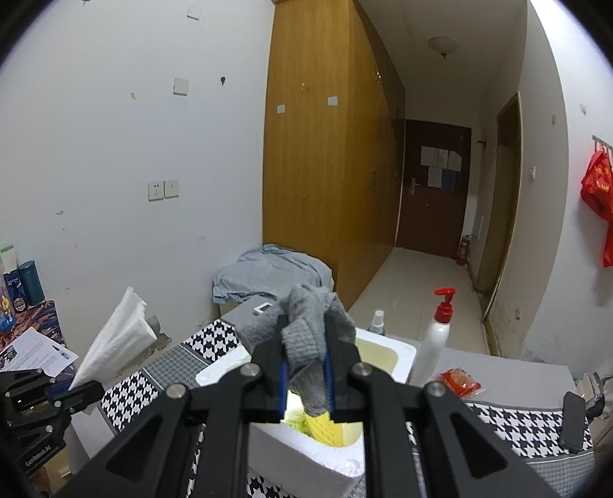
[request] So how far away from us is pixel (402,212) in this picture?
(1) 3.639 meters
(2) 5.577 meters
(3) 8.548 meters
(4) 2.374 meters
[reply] (1)
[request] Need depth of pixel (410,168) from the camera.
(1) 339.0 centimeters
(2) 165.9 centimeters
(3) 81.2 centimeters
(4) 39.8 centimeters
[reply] (1)
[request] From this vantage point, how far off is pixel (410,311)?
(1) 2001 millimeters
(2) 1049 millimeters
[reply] (1)
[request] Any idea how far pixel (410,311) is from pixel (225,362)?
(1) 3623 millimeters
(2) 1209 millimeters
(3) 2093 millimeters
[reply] (3)
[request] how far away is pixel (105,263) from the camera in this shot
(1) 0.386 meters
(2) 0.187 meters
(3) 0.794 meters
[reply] (3)
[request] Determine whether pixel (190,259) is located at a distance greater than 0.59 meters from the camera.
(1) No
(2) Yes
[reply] (2)
